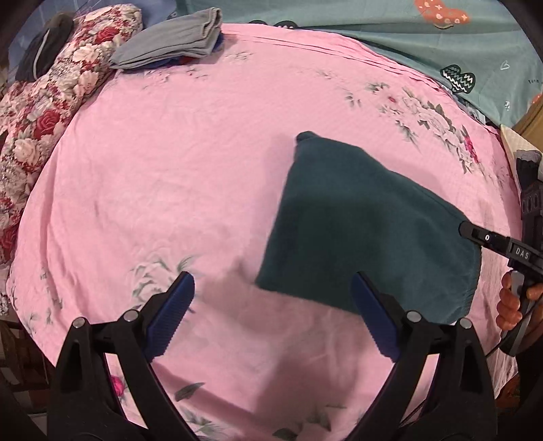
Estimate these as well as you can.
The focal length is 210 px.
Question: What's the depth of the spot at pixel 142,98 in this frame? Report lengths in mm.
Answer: 285 millimeters or so.

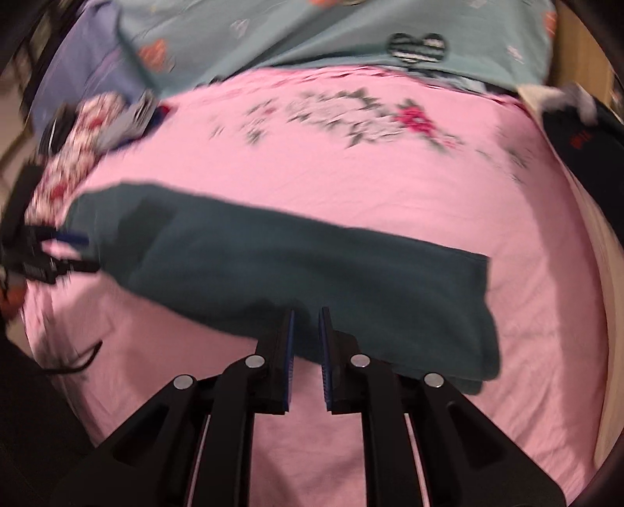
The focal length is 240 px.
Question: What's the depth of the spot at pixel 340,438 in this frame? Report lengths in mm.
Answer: 115 millimeters or so.

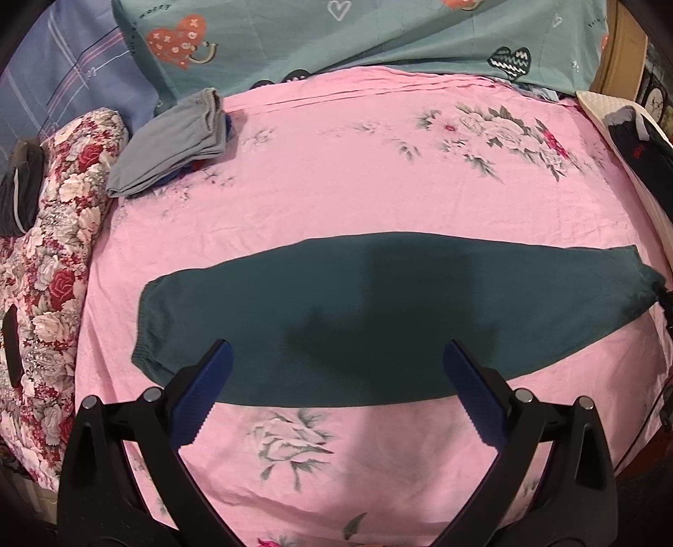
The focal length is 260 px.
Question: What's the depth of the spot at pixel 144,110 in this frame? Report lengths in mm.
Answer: 398 millimeters or so.

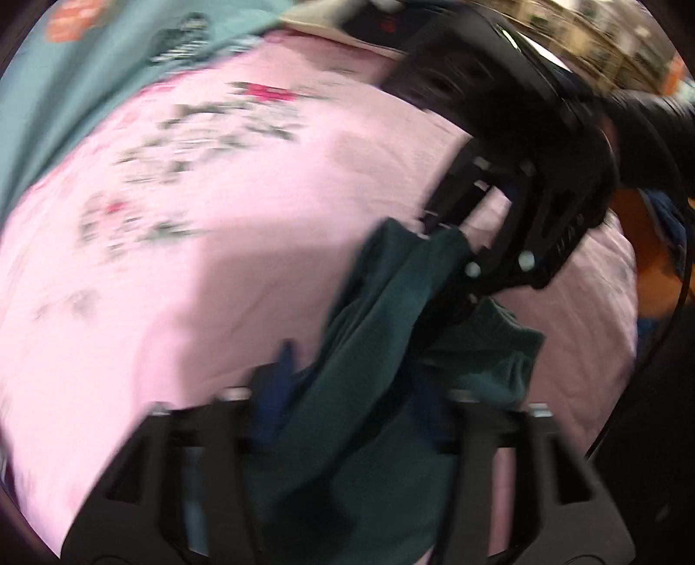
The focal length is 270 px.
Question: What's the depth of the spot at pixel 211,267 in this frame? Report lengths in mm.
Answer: 184 millimeters or so.

